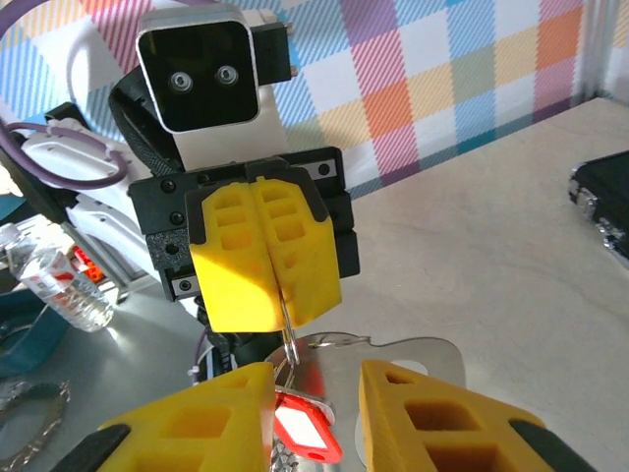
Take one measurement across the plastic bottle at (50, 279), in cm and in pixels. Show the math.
Actual size: about 7.3 cm
Edges: (37, 295), (67, 259)
Apparent size = sqrt((67 - 37)^2 + (295 - 259)^2) = 47 px
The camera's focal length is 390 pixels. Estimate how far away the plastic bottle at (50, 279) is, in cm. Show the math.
Depth = focal length * actual size / apparent size = 390 * 7.3 / 47 = 60.6 cm
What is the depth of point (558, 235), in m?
0.539
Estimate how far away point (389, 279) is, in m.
0.576
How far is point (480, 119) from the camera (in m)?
0.785
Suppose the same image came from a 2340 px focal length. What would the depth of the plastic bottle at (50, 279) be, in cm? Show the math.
Depth = focal length * actual size / apparent size = 2340 * 7.3 / 47 = 363.4 cm
